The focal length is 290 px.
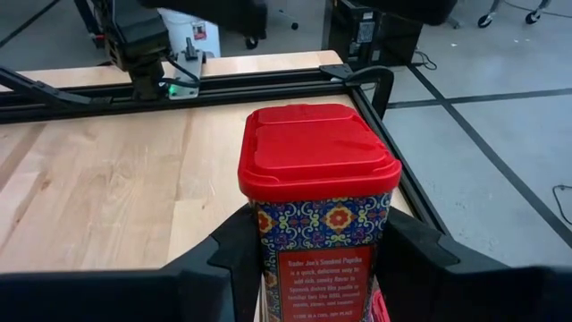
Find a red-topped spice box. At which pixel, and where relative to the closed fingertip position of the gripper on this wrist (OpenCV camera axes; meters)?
(319, 210), offset (-0.002, -0.005, -0.028)

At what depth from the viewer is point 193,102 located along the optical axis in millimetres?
519

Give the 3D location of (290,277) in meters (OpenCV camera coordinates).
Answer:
(0.001, 0.036, 0.090)

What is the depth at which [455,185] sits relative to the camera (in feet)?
4.87

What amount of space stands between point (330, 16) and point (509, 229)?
1.78 m

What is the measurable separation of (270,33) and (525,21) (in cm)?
279.7

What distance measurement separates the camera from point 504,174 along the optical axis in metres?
1.54

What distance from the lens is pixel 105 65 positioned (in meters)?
0.63

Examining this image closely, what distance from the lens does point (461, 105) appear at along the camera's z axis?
78.90 inches

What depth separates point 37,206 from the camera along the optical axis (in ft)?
1.22

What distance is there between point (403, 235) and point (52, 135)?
576mm

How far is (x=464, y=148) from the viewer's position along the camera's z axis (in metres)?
1.68

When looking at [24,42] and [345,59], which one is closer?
[345,59]

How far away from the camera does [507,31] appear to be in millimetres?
2931

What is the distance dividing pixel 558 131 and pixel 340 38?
60.21 inches

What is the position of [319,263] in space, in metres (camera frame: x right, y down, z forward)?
(0.009, 0.031, 0.089)

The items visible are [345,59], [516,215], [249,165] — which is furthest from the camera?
[345,59]

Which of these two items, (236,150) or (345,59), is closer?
(236,150)
